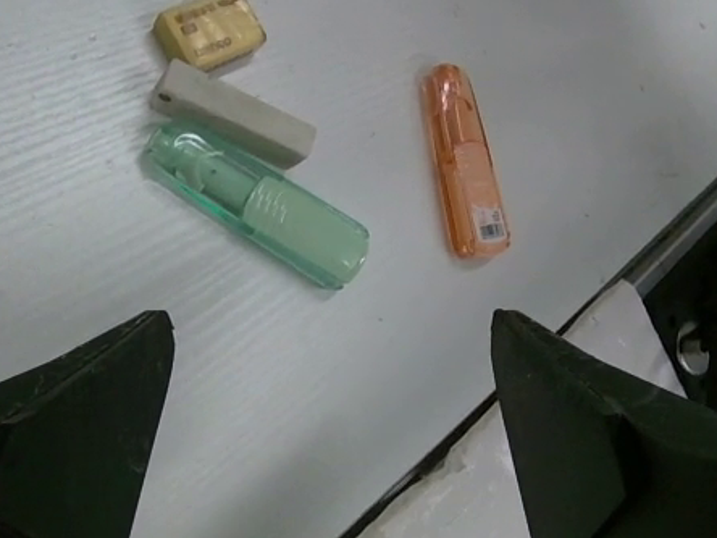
Query: Which has less clearance from the photo's bottom edge, the green tube seen at 212,173 or the yellow eraser seen at 209,31?
Options: the yellow eraser | the green tube
Result: the green tube
Query: If objects were handed over in order from the top of the image to the bottom, which of the green tube seen at 212,173 or the yellow eraser seen at 209,31 would be handed over first?
Options: the green tube | the yellow eraser
Result: the yellow eraser
Query: If you cut the photo in half but wanted to keep the yellow eraser seen at 209,31, which half would you keep, left or right?
Options: right | left
Result: left
